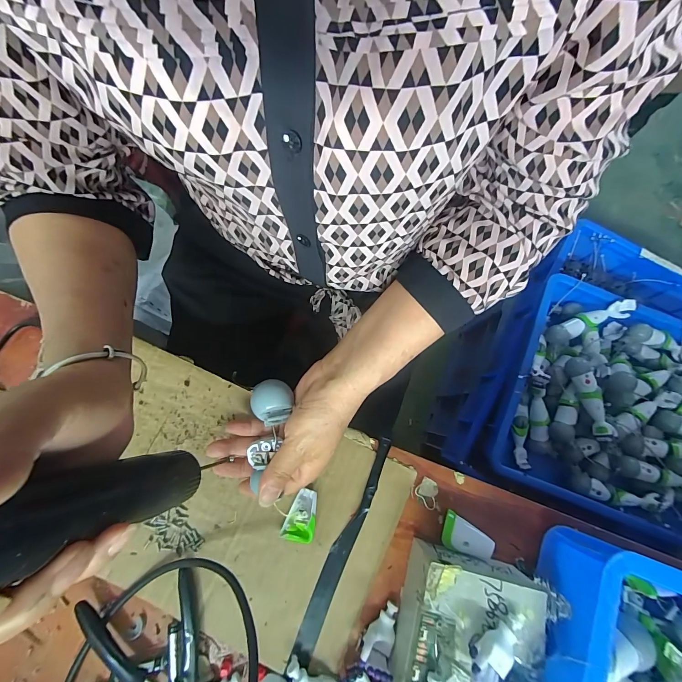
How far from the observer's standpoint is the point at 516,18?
122 mm

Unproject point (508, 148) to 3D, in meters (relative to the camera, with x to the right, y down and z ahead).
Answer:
(0.108, -0.124, 0.212)

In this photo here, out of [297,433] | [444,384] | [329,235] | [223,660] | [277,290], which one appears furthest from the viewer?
[444,384]

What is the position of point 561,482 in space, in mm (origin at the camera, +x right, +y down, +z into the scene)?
(393, 252, 587)

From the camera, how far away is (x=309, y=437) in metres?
0.25

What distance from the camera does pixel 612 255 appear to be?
74.1 centimetres

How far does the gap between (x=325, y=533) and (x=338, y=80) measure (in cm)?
32.3

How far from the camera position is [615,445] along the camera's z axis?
566 mm

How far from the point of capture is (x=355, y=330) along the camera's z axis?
0.28m

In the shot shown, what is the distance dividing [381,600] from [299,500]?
0.364 ft

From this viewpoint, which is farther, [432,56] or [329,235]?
[329,235]

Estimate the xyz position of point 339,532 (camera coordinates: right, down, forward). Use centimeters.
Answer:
(-0.1, 17.1, 29.4)

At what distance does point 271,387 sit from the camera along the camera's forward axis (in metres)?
0.28

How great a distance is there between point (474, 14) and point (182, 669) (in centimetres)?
44.1

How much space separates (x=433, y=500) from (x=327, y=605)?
0.13 m

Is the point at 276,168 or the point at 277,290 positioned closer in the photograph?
the point at 276,168

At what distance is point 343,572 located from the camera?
28.5 centimetres

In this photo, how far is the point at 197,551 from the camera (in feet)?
0.94

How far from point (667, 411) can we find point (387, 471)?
57.8cm

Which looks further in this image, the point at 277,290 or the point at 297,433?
the point at 277,290

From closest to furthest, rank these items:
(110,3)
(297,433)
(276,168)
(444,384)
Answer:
(110,3) < (276,168) < (297,433) < (444,384)

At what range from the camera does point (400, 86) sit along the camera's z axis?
0.14 meters
